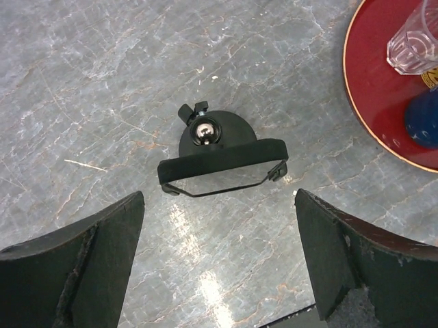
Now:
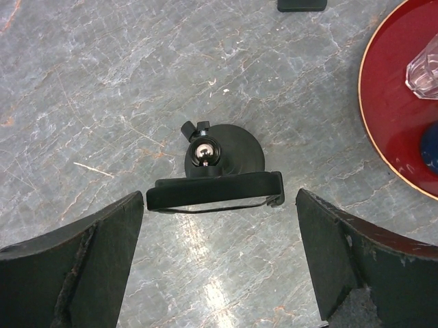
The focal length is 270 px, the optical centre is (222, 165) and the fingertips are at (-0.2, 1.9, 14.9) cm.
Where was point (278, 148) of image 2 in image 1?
[270, 131]
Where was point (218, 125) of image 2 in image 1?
[210, 112]
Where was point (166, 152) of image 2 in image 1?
[159, 143]
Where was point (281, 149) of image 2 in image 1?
[273, 131]
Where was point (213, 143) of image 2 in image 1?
[213, 122]
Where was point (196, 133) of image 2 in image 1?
[194, 115]
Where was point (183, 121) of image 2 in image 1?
[174, 109]
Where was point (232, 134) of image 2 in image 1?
[224, 119]
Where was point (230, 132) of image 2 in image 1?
[222, 118]
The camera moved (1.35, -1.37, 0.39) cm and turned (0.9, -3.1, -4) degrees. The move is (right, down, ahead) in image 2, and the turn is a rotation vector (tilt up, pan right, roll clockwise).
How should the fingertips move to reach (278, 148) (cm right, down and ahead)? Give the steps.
Match in image 1: (270, 131)
Lens distortion: small
Corrected for the turn = (270, 131) rotated by (-0.9, 3.1, 4) degrees = (287, 139)
Disparity in x = 287 - 278 = 9 px, too small to triangulate
Depth ≈ 37.7 cm
Right of the camera = (x - centre x) · depth / focal length = (278 - 222) · 37.7 / 270 = 7.8 cm
Down from the camera = (y - centre y) · depth / focal length = (148 - 165) · 37.7 / 270 = -2.4 cm
Offset = (right, down, depth) - fingertips = (7.8, -2.4, 37.7) - (-0.2, 1.9, 14.9) = (8.0, -4.3, 22.8) cm
Between the fingers? no
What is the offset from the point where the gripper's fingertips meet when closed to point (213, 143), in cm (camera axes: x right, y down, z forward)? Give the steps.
Match in image 1: (213, 122)
Lens distortion: small
Corrected for the turn = (213, 122) rotated by (-0.9, 3.1, 4) degrees = (230, 126)
Disparity in x = 230 - 213 = 17 px
Pixels from centre = 230 - 222 = 8 px
Depth = (focal length · move right - pixels from centre · move ahead) / disparity = (270 · 1.35 - 8 · 0.39) / 17 = (364.5 - 3.12) / 17 = 361.38 / 17 = 21.3 cm
Right of the camera = (x - centre x) · depth / focal length = (213 - 222) · 21.3 / 270 = -0.7 cm
Down from the camera = (y - centre y) · depth / focal length = (143 - 165) · 21.3 / 270 = -1.7 cm
Offset = (right, down, depth) - fingertips = (-0.7, -1.7, 21.3) - (-0.2, 1.9, 14.9) = (-0.5, -3.6, 6.4) cm
Between the fingers? no
